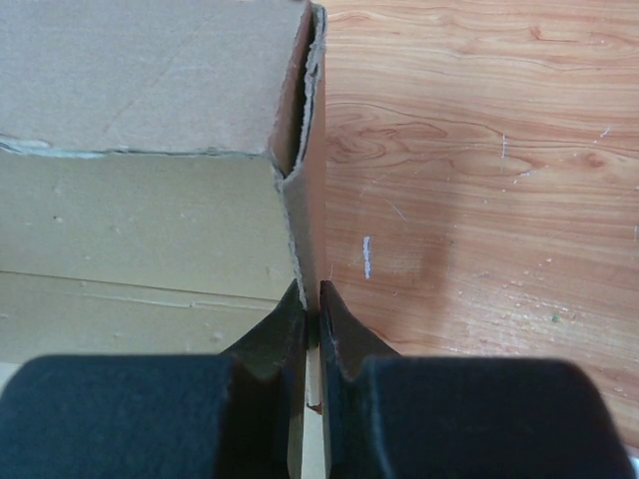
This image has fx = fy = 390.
[request] Would you say pixel (312, 306) or pixel (348, 303) is farther from the camera?
[reply] Pixel (348, 303), I'd say.
[request] Compute the depth of pixel (128, 117) in camera coordinates.
[reply] Approximately 81 millimetres.
[request] How much distance separates the camera from pixel (562, 169)?
[reply] Looks like 216 millimetres.
[request] Pixel (552, 40): how much farther than pixel (153, 412)?
[reply] Around 194 millimetres, I think.
[request] At what distance from the camera does pixel (583, 232) appear?
[reply] Its depth is about 209 millimetres.
[request] Measure the straight-line distance from pixel (153, 412) to pixel (583, 232).
[reply] The distance is about 239 millimetres.
